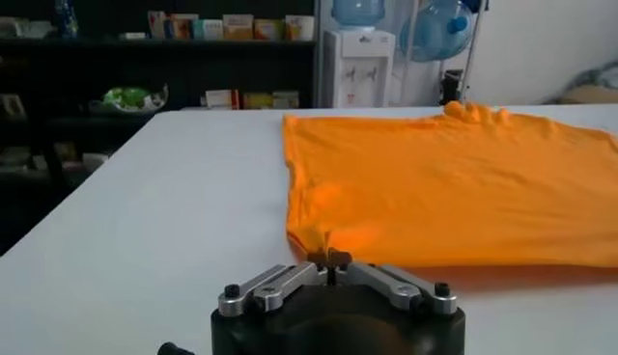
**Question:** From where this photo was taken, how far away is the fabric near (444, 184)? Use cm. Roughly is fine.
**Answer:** roughly 39 cm

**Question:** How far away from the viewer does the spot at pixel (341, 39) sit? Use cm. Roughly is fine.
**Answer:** roughly 144 cm

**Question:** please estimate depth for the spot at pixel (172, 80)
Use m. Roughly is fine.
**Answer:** roughly 1.77 m

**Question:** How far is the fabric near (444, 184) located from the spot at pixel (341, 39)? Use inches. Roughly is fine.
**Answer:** roughly 49 in

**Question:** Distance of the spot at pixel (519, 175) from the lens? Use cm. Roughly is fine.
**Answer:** roughly 42 cm

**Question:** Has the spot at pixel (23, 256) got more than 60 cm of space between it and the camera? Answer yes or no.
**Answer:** no

